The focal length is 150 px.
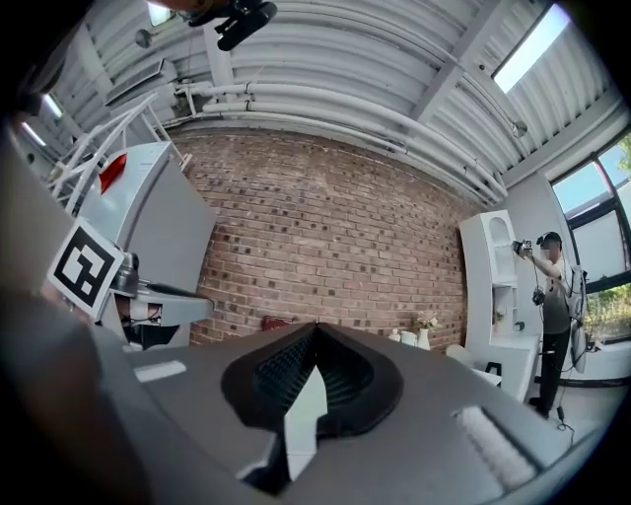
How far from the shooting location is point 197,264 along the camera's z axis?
2.246 feet

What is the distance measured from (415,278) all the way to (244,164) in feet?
5.26

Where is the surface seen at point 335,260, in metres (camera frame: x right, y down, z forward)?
(0.111, 0.069, 0.933)

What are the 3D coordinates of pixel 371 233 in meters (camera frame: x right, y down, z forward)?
(0.380, -0.119, 1.030)

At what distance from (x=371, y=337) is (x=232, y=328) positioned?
0.92m

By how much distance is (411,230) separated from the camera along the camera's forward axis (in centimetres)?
110.5

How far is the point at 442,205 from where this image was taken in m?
1.28

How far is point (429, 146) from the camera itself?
3.641ft

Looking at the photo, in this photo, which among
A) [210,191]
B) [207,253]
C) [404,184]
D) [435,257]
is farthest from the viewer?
[404,184]

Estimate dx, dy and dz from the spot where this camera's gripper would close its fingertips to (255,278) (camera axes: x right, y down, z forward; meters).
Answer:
(-0.357, 0.115, 0.721)

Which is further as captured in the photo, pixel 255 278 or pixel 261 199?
pixel 261 199

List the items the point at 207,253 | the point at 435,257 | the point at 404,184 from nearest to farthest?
1. the point at 207,253
2. the point at 435,257
3. the point at 404,184

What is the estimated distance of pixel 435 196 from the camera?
1.30 m

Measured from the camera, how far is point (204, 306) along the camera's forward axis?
0.14 m

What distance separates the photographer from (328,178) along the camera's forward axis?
1.11m

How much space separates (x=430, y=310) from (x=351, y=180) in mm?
1211

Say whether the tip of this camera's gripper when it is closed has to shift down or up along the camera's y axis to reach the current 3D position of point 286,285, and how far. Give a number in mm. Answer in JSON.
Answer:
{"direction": "down", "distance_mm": 155}

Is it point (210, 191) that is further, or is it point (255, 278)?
point (210, 191)

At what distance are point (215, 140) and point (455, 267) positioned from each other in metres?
2.56

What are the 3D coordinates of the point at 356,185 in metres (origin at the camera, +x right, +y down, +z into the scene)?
(0.309, -0.517, 1.130)

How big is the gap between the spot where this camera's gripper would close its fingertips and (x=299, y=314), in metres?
0.78

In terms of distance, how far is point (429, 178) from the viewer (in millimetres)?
1377

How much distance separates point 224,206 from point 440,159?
2027 millimetres

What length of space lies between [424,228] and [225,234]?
1.56 m

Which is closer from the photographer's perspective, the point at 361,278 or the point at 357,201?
the point at 361,278

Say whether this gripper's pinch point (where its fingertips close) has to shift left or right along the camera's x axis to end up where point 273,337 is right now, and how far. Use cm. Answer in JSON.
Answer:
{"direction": "left", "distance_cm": 1.9}

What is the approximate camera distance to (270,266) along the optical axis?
33.83 inches
